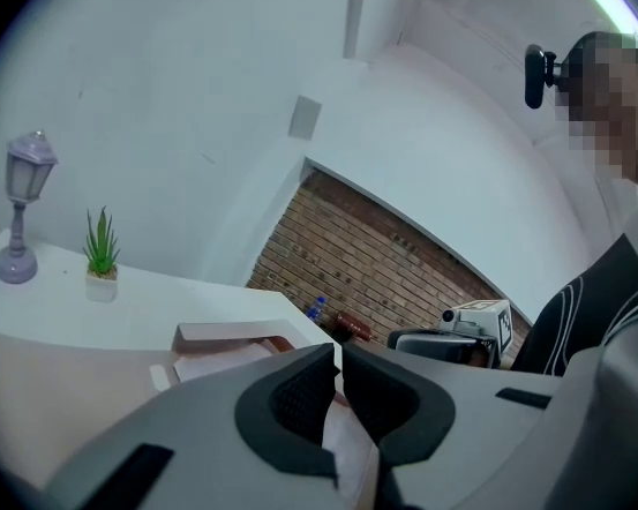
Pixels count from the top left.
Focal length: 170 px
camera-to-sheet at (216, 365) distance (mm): 225
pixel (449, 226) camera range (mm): 907
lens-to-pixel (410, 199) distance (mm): 918
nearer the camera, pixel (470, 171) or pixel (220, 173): pixel (220, 173)
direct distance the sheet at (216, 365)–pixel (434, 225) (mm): 1152
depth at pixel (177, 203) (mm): 528
